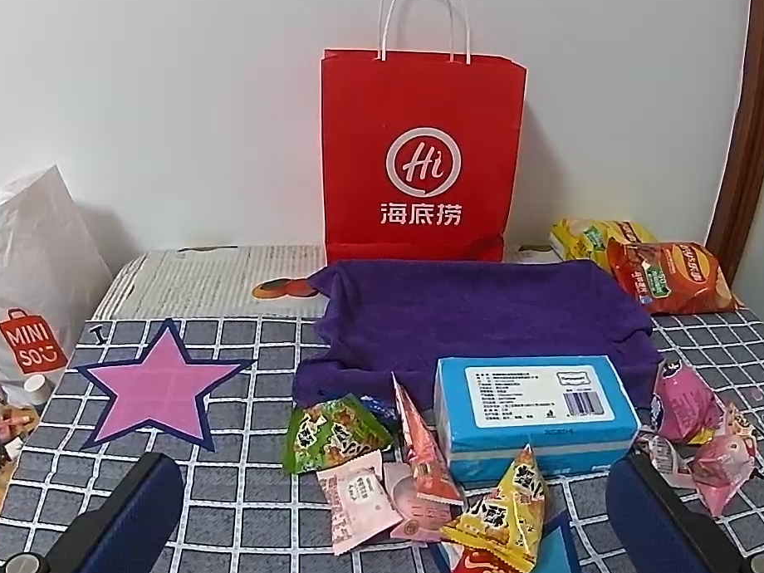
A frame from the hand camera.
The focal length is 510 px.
With respect to the camera, is the purple cloth near x=396, y=317 moved farther or closer when it's brought to the green wrapper?

closer

Measured from the camera's view, what's the offset of the green wrapper near x=327, y=433 from the red paper bag near x=419, y=134 in left/right, up/down and forward/back? I need it in centimeters. Use signs: + is right and down and forward.

(-7.8, 28.6, -15.4)

Taking the red paper bag near x=419, y=134 as the starting point, is the purple cloth near x=396, y=317 up or down in the frame?

down

With the gripper camera view in mind, would the green wrapper be narrower than 2 centimeters? Write 1 for yes and 0 for no.

0

